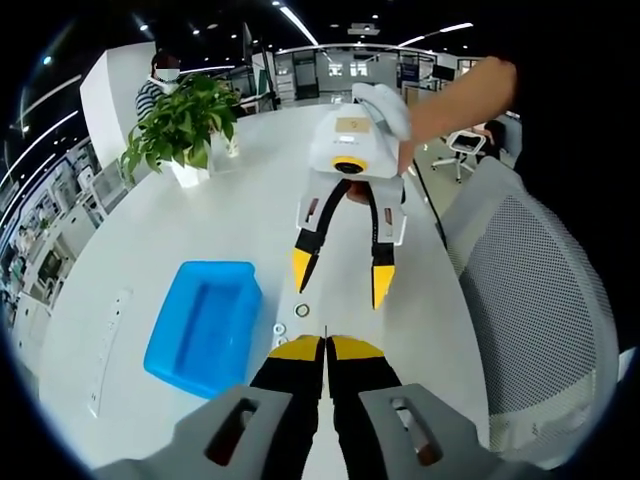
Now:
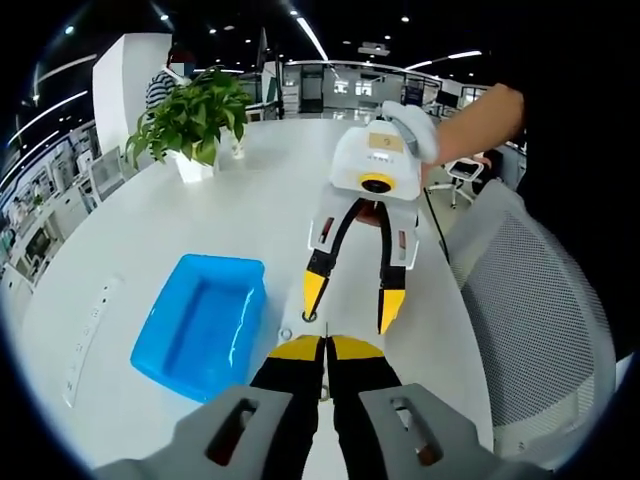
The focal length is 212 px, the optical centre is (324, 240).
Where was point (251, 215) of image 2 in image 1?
[246, 214]
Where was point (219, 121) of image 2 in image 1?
[208, 124]
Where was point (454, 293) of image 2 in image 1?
[451, 279]
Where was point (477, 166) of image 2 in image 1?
[479, 139]
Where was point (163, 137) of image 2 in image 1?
[154, 148]
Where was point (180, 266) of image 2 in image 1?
[180, 274]
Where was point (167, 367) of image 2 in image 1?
[178, 369]
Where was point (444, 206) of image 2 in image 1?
[450, 181]
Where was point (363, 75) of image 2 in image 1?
[356, 56]
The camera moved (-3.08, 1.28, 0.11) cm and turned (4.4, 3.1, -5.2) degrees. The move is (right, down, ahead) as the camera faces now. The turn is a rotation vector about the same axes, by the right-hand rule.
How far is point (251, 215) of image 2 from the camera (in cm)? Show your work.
In image 1: (246, 214)
Lens distortion: small
Without the rotation = (246, 214) rotated by (-4.4, -3.1, 5.2) degrees = (235, 222)
Disparity in x = 235 - 251 = -16 px
Pixels from centre = 235 - 324 = -89 px
Depth = (focal length * move right - pixels from centre * move ahead) / disparity = (212 * (-3.08) - (-89) * 0.11) / (-16) = (-652.96 - (-9.79)) / (-16) = -643.17 / (-16) = 40.2 cm
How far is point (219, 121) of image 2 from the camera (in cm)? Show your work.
In image 1: (208, 124)
Lens distortion: too large to triangulate
Depth by eye ≈ 45.0 cm
